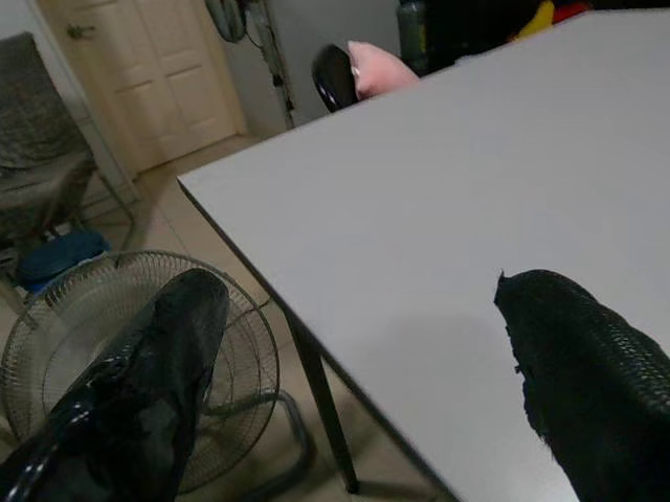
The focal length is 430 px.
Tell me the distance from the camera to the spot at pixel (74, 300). about 27.1 inches
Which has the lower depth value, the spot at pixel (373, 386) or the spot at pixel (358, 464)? the spot at pixel (373, 386)
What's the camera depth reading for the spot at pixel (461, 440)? about 7.2 inches
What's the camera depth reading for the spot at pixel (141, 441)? about 2.4 inches
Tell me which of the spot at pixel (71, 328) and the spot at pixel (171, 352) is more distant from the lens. the spot at pixel (71, 328)
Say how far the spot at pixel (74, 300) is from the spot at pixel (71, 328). about 1.8 inches
